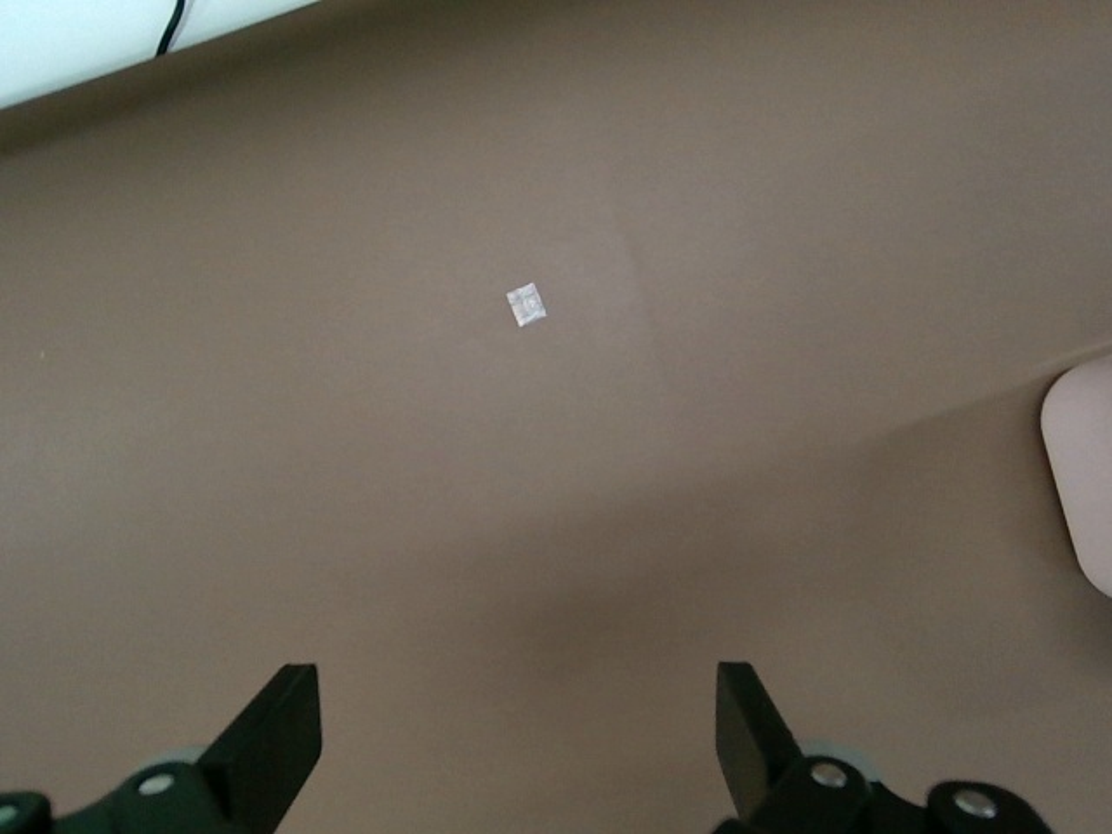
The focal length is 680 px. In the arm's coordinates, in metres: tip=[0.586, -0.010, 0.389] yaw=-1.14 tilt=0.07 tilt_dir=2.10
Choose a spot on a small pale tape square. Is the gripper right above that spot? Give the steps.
Small pale tape square: pixel (527, 303)
Going straight down, the gripper lands at: (580, 456)
Error right in the picture ≈ -0.040 m
Error up in the picture ≈ 0.123 m
Picture right, in the arm's axes = (cos(yaw), sin(yaw)) = (cos(-1.14), sin(-1.14)) = (0.418, -0.909)
Picture up, in the arm's axes = (-sin(yaw), cos(yaw)) = (0.909, 0.418)
Move = error right × picture right + error up × picture up = -0.040 × (0.418, -0.909) + 0.123 × (0.909, 0.418) = (0.095, 0.088) m
Goal = tip + move = (0.586, -0.010) + (0.095, 0.088) = (0.681, 0.078) m
Distance to move = √(0.095² + 0.088²) = 0.129 m
Lined up (within 0.02 m)? 0.129 ≥ 0.02, so no
